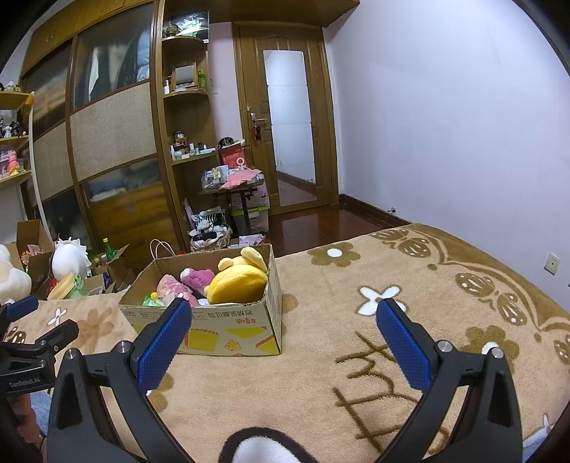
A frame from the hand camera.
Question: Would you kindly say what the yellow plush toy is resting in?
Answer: In a cardboard box

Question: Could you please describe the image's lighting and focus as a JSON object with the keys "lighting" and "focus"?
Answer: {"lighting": "bright", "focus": "mostly sharp"}

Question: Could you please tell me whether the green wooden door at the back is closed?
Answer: The door at the back is actually brown, not green, and it appears closed.

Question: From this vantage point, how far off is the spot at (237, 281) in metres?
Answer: 0.25

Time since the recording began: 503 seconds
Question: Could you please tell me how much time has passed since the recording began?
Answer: 503 seconds

